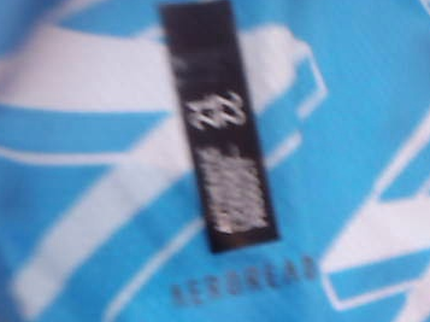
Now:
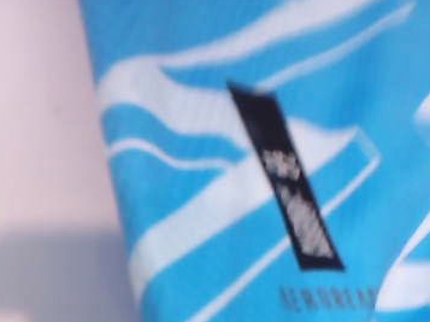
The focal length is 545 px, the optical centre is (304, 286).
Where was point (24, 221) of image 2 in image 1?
out of view
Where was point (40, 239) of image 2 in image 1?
out of view
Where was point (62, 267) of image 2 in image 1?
out of view
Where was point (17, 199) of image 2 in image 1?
out of view
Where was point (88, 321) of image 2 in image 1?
out of view
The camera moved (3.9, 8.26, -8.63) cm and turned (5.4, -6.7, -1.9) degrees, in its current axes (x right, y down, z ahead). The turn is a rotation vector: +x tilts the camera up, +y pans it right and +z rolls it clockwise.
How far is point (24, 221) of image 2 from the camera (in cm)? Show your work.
Same point in image 1: out of view, so can't triangulate
Depth by eye ~ 16.7 cm
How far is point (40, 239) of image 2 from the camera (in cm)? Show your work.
Same point in image 1: out of view, so can't triangulate
Depth by eye ~ 16.9 cm
